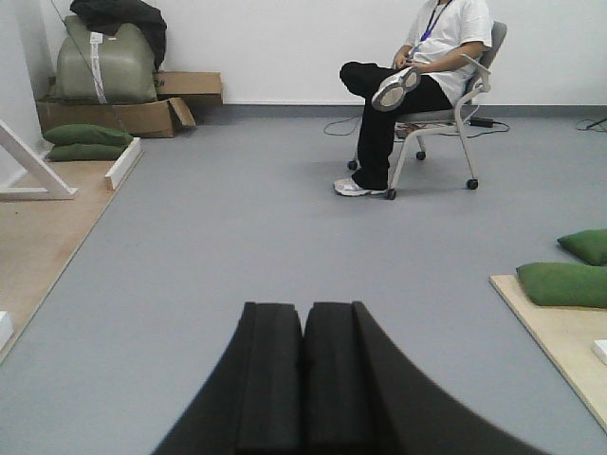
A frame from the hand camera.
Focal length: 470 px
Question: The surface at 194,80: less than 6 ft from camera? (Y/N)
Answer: N

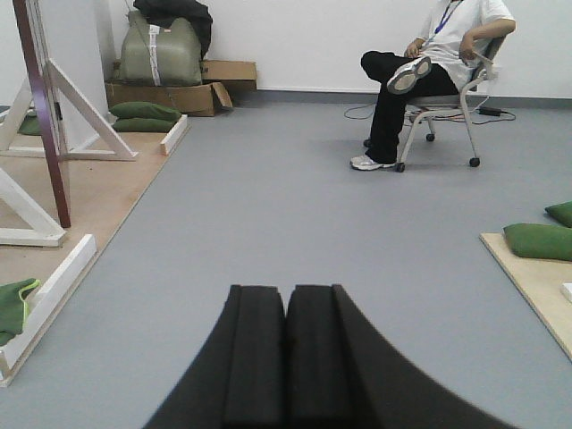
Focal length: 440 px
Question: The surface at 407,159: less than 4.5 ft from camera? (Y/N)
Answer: N

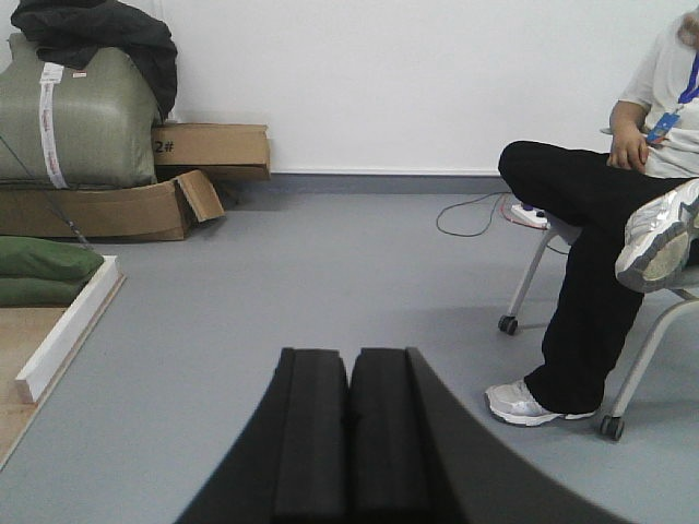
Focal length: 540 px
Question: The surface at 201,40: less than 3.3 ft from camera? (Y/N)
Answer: N

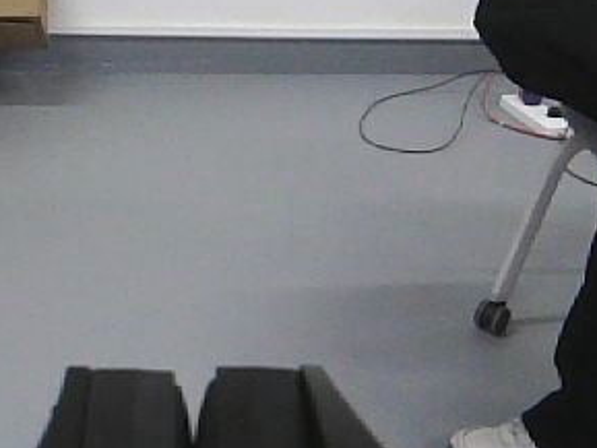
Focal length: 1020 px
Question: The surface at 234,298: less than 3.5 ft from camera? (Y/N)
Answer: N

